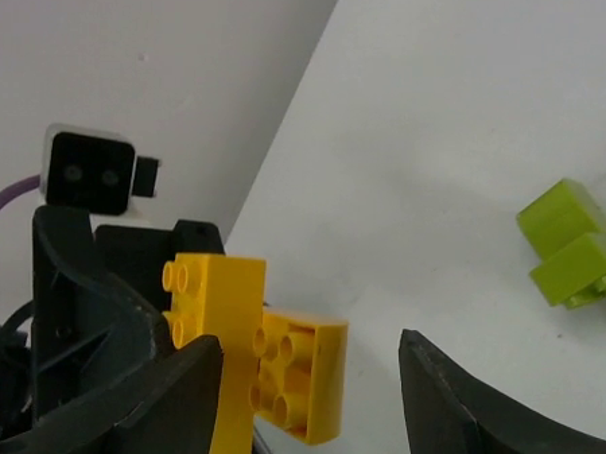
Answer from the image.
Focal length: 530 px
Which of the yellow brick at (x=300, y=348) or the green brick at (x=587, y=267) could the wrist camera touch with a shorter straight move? the yellow brick
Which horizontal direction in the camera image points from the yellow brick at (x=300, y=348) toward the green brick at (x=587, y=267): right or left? right
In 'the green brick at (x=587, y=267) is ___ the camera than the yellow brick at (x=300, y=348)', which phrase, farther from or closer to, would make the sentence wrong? closer to
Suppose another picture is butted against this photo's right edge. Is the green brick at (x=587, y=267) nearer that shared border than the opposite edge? yes
